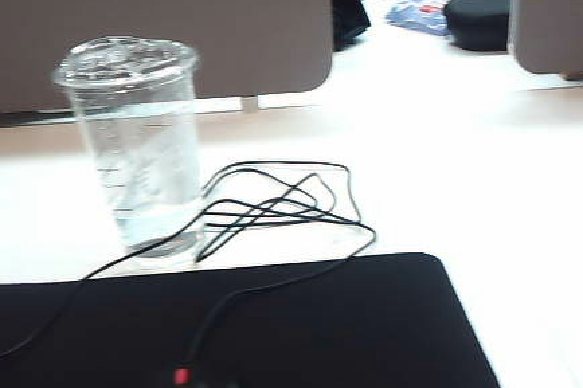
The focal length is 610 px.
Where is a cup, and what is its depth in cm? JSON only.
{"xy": [126, 83], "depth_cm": 37.8}
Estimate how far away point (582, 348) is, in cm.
33.4
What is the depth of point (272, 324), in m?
0.367
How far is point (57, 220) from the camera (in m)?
0.518
